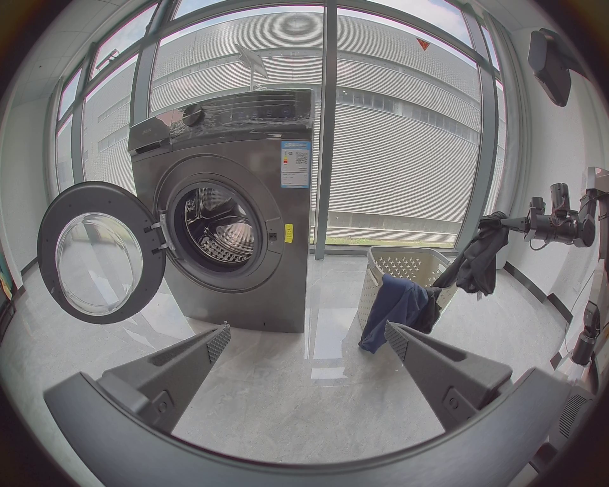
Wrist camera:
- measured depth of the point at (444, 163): 1.017m
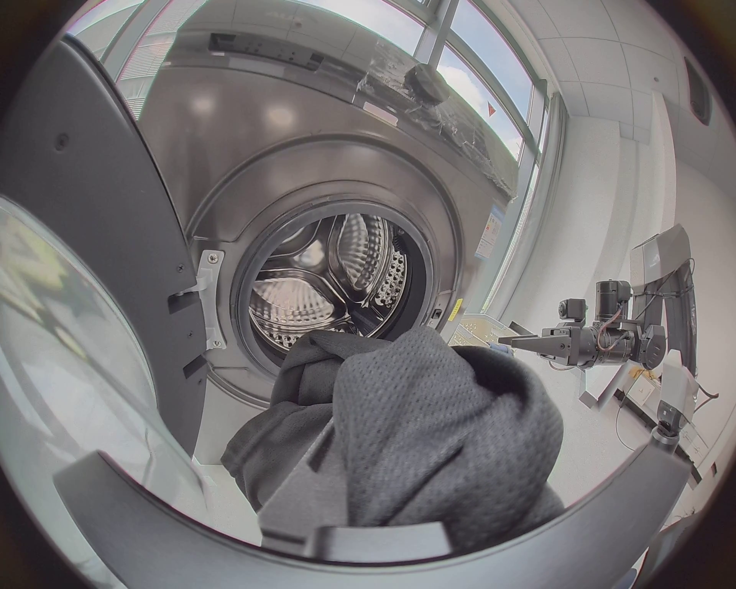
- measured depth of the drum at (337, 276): 0.589m
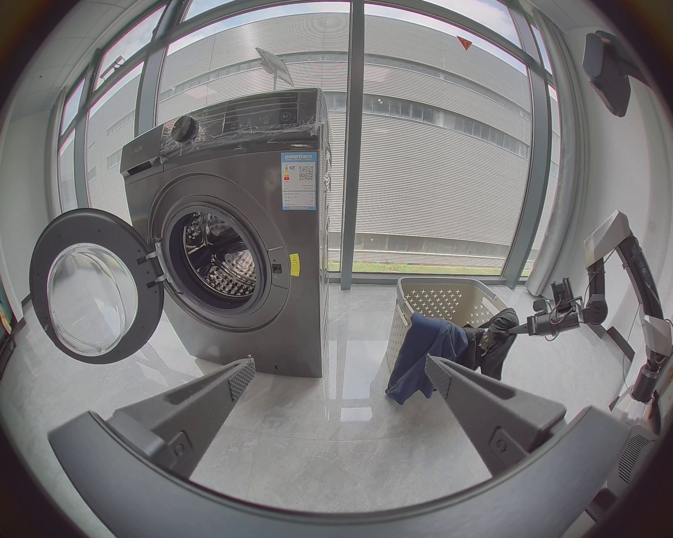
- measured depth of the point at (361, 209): 1.116m
